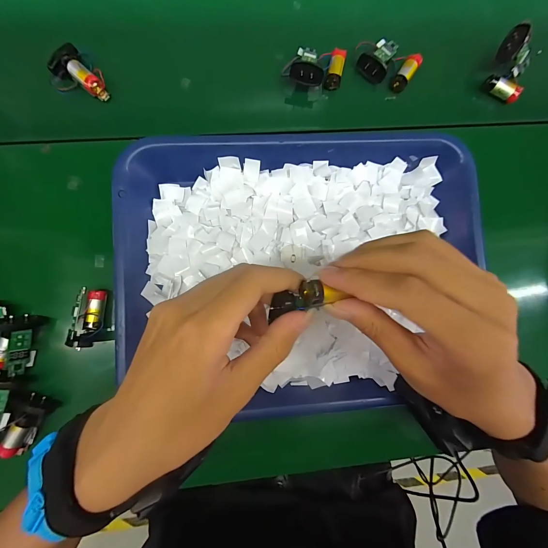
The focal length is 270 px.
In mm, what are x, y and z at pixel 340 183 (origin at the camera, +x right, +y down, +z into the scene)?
(67, -91, 276)

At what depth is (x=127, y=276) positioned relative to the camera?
9.39 inches

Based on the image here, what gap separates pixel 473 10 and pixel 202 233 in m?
0.40

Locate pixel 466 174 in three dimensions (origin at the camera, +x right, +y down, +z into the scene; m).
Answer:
(0.186, -0.097, 0.265)

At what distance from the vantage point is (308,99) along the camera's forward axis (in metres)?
0.33

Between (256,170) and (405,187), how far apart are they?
153 mm

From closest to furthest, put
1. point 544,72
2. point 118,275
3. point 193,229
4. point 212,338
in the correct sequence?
point 212,338, point 118,275, point 193,229, point 544,72

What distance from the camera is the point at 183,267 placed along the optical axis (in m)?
0.26

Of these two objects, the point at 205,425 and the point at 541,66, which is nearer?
the point at 205,425

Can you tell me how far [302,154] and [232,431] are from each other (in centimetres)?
47.8

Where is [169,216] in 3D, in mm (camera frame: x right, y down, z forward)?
(-101, -55, 264)

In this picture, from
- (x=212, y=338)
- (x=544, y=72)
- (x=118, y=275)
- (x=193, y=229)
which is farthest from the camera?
(x=544, y=72)

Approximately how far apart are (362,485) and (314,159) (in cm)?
38.7

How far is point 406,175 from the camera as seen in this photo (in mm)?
292

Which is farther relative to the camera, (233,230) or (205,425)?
(233,230)

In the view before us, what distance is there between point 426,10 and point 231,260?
0.39 m

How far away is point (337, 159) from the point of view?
26.9 centimetres

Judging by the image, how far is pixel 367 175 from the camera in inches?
10.99

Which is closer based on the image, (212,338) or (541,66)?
(212,338)

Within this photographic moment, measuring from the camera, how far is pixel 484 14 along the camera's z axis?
1.028 feet

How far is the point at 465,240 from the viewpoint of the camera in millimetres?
267

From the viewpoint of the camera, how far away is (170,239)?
0.832 ft

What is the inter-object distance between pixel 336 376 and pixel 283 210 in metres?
0.17
